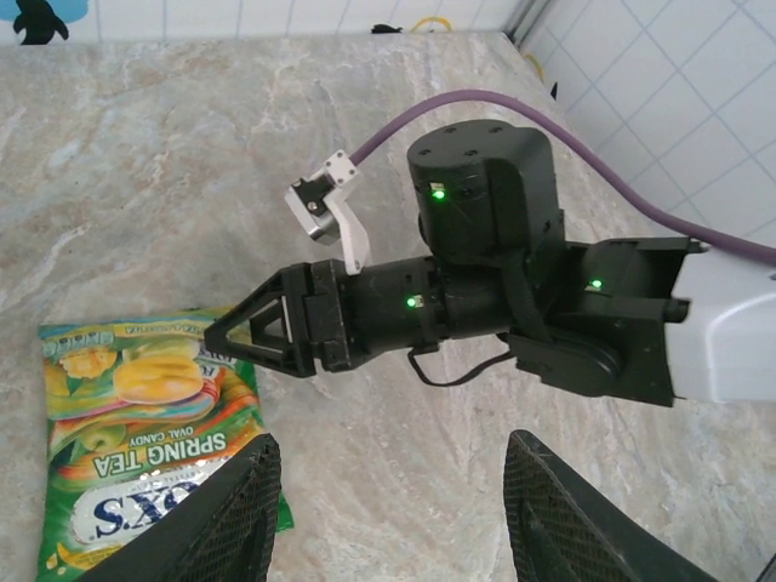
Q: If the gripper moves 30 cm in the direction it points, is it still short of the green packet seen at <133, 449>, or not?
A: no
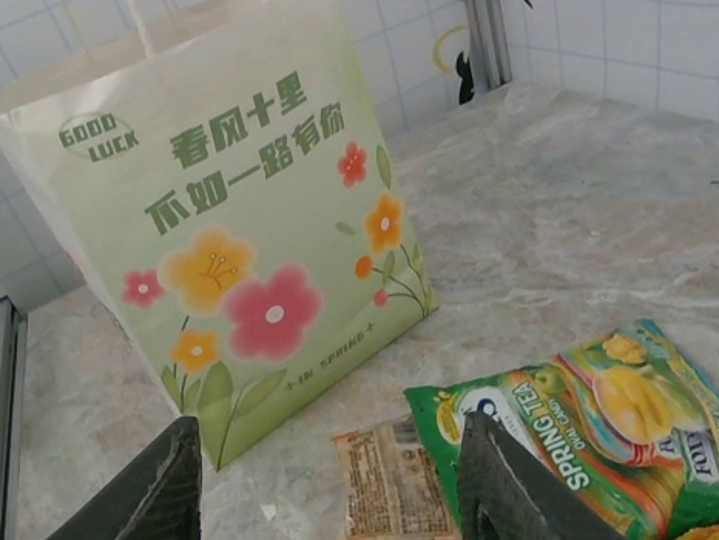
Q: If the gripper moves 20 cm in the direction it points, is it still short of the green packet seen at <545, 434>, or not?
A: no
